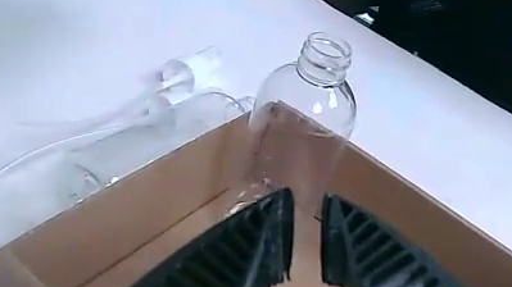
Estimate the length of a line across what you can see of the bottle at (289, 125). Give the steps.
Real size ≈ 3.9 cm
Edge pixels: (251, 117), (347, 139)
Size in pixels = √((347 − 251)² + (139 − 117)²) = 98 px
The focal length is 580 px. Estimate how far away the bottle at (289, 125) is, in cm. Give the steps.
Depth = focal length × real size ÷ size in pixels = 580 × 3.9 ÷ 98 = 23.1 cm
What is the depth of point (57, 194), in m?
0.280
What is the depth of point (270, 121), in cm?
22.4
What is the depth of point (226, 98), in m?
0.386
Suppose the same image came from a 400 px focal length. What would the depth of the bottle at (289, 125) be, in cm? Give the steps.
Depth = focal length × real size ÷ size in pixels = 400 × 3.9 ÷ 98 = 15.9 cm
